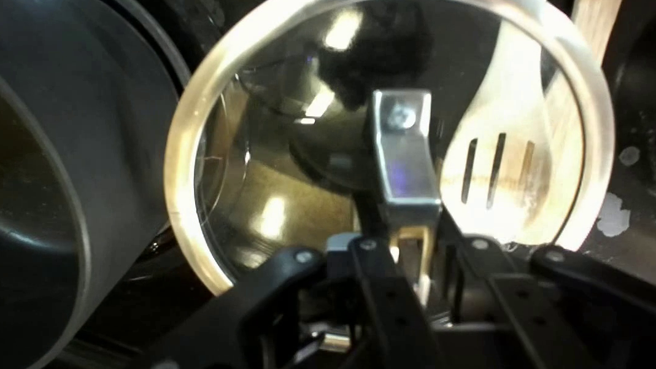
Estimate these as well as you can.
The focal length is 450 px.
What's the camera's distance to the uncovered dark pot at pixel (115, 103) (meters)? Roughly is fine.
0.19 metres.

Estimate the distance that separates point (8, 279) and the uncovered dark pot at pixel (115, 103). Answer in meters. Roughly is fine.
0.14 metres.

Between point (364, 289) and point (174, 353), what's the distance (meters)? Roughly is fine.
0.04 metres.

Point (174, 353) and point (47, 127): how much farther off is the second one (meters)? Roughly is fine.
0.06 metres.

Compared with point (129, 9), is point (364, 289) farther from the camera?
Nope.

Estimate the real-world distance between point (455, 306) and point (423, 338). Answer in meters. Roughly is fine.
0.05 metres.

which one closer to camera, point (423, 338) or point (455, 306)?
Point (423, 338).

